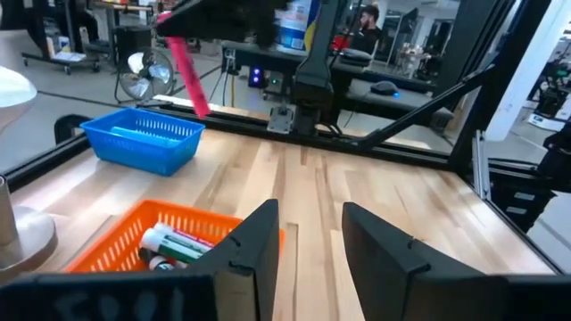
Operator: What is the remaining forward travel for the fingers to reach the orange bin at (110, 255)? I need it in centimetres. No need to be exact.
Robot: Still 11 cm.
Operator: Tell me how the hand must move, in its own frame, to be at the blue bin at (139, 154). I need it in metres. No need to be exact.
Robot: Measured from the fingertips in the gripper's frame, the blue bin at (139, 154) lies 0.23 m to the left, 0.08 m down and 0.31 m forward.
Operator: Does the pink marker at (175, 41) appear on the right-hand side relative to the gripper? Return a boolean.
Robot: false
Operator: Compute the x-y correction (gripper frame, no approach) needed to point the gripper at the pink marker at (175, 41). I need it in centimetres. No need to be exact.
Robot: Shift 12 cm to the left and 7 cm up.
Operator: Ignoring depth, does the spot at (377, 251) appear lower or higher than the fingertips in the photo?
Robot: The spot at (377, 251) is lower in the photo.
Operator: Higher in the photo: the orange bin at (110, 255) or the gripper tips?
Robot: The gripper tips are higher in the photo.
